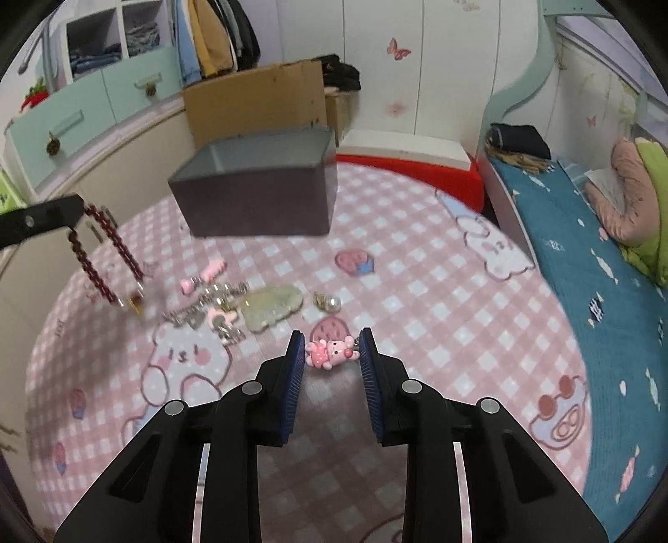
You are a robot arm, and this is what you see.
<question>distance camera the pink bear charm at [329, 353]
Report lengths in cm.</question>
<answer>About 13.1cm.</answer>
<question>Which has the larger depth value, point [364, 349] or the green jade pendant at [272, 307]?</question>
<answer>The green jade pendant at [272, 307].</answer>
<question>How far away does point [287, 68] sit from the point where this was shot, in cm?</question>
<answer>About 56.6cm.</answer>
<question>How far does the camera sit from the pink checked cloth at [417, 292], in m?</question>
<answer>About 0.177m.</answer>
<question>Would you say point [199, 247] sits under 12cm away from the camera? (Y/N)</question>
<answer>N.</answer>
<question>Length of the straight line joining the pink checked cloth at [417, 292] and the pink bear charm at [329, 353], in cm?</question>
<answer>About 8.3cm.</answer>
